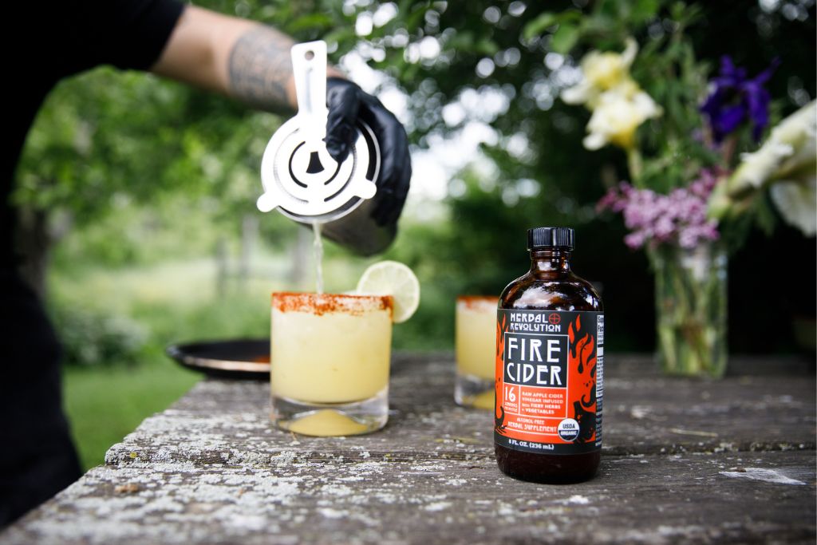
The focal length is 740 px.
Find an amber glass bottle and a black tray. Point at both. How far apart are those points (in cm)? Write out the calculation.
Amber glass bottle: at (550, 367), depth ≈ 41.9 cm
Black tray: at (226, 357), depth ≈ 74.4 cm
Difference in the image plane ≈ 26.6 cm
Depth difference = 74.4 − 41.9 = 32.5 cm
Total distance = √(difference in the image plane² + depth difference²) = √(26.6² + 32.5²) = 42.0 cm
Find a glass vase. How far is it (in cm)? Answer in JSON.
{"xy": [691, 309], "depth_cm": 78.1}
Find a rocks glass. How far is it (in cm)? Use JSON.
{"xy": [329, 363], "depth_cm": 49.5}
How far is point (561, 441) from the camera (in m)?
0.413
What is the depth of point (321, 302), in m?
0.497
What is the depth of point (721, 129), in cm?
74.2
